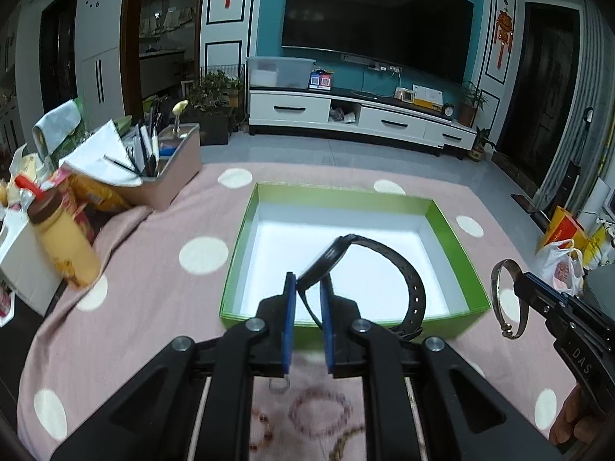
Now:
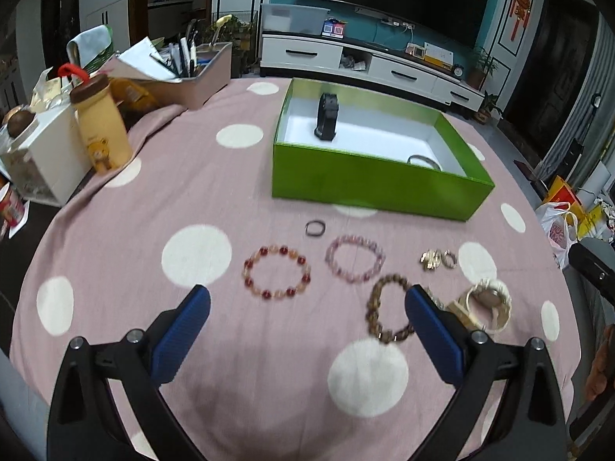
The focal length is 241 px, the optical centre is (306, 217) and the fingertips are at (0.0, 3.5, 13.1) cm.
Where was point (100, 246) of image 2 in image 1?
[80, 371]
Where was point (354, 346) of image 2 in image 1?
out of view
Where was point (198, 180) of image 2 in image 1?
[161, 316]
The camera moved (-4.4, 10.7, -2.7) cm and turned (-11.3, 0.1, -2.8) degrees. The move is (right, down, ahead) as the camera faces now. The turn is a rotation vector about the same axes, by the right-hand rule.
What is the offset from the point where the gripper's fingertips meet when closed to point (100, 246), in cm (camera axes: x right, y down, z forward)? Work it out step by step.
Match in image 1: (80, 371)
Lens distortion: too large to triangulate
Estimated depth ≈ 19.2 cm
Right of the camera ≈ -22.8 cm
Down from the camera ≈ 3.2 cm
Offset = (right, down, depth) − fingertips = (-22.8, 3.2, 19.2) − (0.0, 3.5, 13.1) = (-22.8, -0.3, 6.1) cm
If I closed now, would that point be between the fingertips? no
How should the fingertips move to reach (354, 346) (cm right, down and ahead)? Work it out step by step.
Match in image 1: out of view, so can't triangulate
Estimated depth ≈ 17.8 cm
Right of the camera ≈ 4.1 cm
Down from the camera ≈ 10.8 cm
Offset = (right, down, depth) − fingertips = (4.1, 10.8, 17.8) − (0.0, 3.5, 13.1) = (4.1, 7.3, 4.7) cm
If I closed now, would that point be between the fingertips? no
